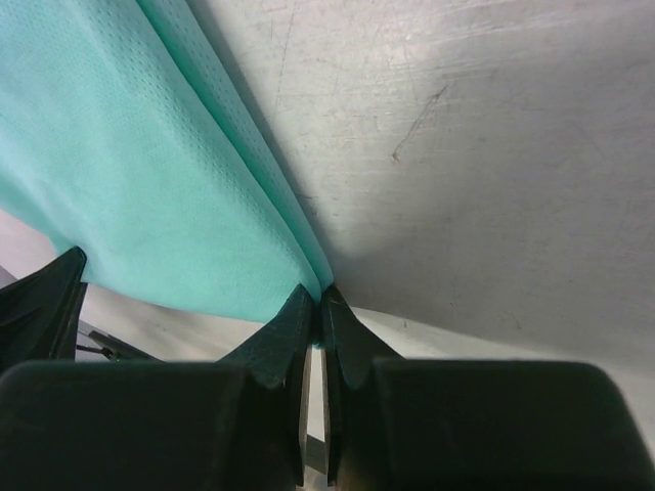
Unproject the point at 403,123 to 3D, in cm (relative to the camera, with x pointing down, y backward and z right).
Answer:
(-2.5, -8.2, 1.6)

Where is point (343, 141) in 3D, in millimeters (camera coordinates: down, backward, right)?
(-24, -93, 4)

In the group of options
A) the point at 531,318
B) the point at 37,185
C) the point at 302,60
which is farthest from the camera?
the point at 37,185

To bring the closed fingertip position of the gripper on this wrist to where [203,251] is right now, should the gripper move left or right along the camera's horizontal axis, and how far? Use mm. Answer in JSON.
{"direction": "left", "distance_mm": 44}

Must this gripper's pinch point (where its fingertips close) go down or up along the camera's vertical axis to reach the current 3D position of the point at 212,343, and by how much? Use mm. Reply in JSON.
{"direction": "down", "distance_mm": 53}

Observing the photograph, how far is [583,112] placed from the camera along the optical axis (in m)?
0.064

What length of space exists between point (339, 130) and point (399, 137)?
15 millimetres

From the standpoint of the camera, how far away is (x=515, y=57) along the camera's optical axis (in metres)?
0.063

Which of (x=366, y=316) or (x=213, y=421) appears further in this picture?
(x=366, y=316)

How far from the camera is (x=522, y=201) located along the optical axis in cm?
8.1

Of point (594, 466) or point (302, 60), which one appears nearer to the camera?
point (594, 466)

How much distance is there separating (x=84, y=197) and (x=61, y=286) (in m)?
0.104

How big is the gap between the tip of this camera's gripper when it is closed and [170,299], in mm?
102

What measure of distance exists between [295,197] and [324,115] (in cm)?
3.1

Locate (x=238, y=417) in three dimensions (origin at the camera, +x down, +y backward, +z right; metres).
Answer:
(0.016, -0.038, -0.008)

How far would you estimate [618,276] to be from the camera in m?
0.082

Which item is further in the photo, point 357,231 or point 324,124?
point 357,231

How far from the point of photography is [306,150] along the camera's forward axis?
10.2 cm

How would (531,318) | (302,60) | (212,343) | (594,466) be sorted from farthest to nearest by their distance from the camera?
(212,343)
(531,318)
(302,60)
(594,466)

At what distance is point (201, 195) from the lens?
127mm

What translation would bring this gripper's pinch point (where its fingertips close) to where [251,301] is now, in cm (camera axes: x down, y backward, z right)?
(0.4, -1.4, -2.7)

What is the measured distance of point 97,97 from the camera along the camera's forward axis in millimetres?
123

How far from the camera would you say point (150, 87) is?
0.334ft

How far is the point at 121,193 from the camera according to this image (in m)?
0.160

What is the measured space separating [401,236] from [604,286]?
46mm

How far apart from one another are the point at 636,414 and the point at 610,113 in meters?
0.093

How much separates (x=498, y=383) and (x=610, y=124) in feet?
0.174
